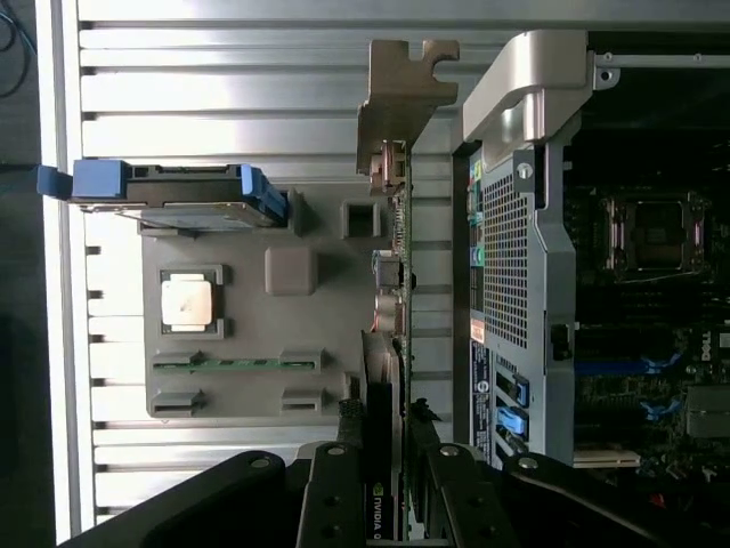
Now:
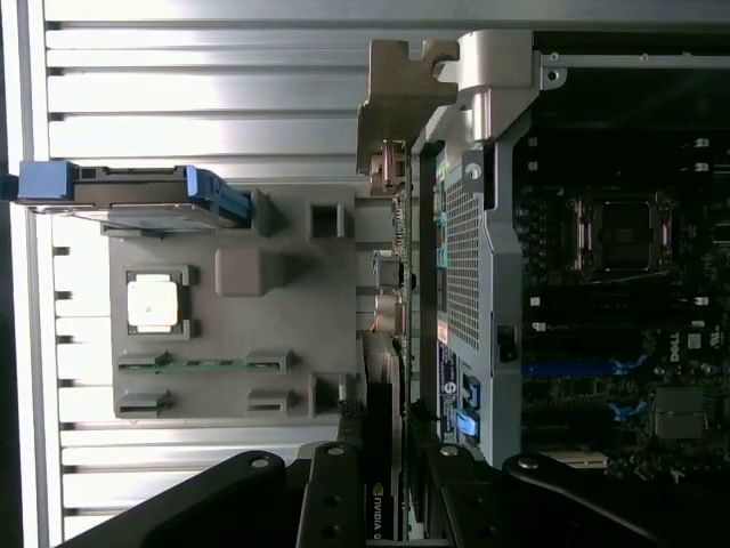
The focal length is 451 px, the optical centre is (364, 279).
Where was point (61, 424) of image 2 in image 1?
[93, 423]
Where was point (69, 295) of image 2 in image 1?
[100, 294]
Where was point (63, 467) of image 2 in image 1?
[95, 466]
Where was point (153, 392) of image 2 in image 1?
[186, 391]
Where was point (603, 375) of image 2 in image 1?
[636, 373]
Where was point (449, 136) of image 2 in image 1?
[488, 136]
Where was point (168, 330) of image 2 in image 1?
[202, 329]
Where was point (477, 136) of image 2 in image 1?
[528, 136]
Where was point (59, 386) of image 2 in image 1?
[92, 385]
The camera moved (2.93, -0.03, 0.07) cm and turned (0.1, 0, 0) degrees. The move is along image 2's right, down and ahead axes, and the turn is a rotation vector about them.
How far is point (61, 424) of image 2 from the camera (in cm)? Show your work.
In image 1: (93, 423)
Lens distortion: small
With the camera's turn undone = (93, 423) rotated by (-0.1, 0, 0) degrees = (93, 424)
Shift in x = 93 - 61 = 32 px
Pixels from centre = 93 - 364 = -271 px
Depth = (focal length * move right - pixels from centre * move ahead) / shift = (451 * 2.93 - (-271) * 0.07) / 32 = (1321.43 - (-18.97)) / 32 = 1340.4 / 32 = 41.9 cm
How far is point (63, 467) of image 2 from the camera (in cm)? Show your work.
In image 1: (95, 466)
Lens distortion: small
With the camera's turn undone = (95, 466) rotated by (-0.1, 0, 0) degrees = (95, 467)
Shift in x = 95 - 63 = 32 px
Pixels from centre = 95 - 364 = -269 px
Depth = (focal length * move right - pixels from centre * move ahead) / shift = (451 * 2.93 - (-269) * 0.07) / 32 = (1321.43 - (-18.83)) / 32 = 1340.26 / 32 = 41.9 cm
